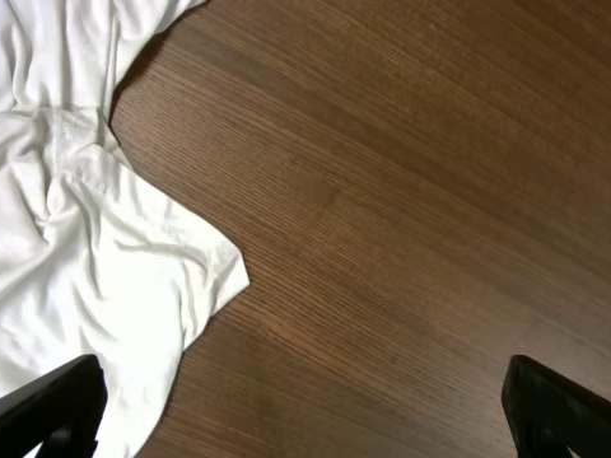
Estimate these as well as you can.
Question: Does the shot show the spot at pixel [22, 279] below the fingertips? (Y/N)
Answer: N

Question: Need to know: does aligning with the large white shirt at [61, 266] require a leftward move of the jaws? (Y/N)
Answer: Y

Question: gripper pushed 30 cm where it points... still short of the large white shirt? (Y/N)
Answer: N

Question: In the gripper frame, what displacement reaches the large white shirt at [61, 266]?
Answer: left 13.0 cm; down 4.1 cm; forward 11.6 cm

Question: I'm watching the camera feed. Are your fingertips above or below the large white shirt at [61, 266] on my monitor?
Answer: below

